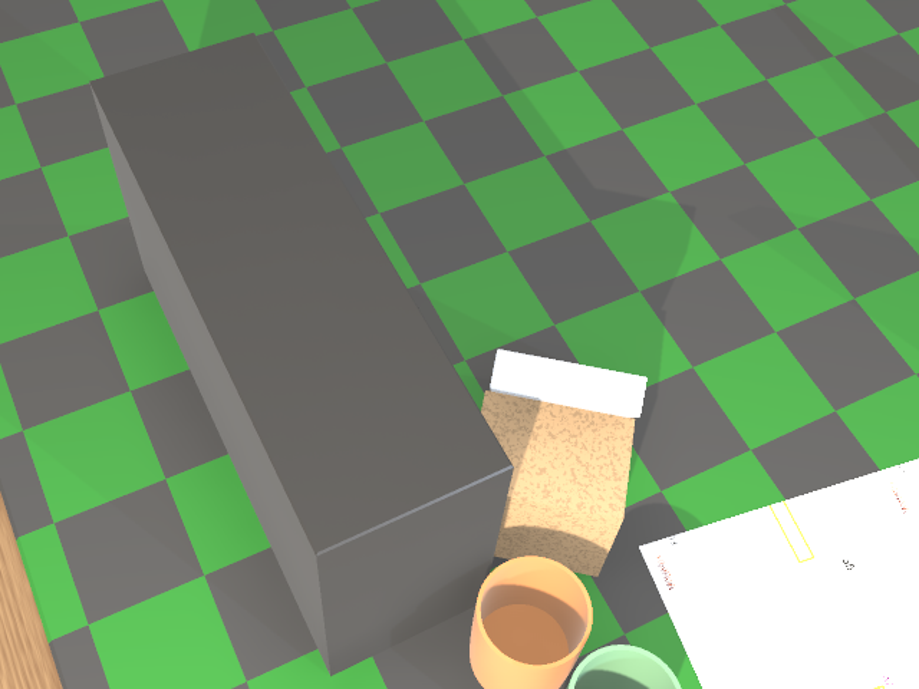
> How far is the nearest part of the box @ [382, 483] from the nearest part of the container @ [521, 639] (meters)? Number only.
0.004
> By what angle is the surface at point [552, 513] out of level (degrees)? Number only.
89
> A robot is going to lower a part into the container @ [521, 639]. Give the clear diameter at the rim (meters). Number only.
0.043
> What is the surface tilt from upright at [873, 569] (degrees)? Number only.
90
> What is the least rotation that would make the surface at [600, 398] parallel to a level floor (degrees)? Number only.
29
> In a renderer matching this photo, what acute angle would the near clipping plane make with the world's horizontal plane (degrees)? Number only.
33
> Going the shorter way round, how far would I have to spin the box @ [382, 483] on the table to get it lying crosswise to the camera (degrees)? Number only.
62
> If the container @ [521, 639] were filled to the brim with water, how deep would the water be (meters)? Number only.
0.049
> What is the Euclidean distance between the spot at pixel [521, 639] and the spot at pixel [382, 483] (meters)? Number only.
0.145
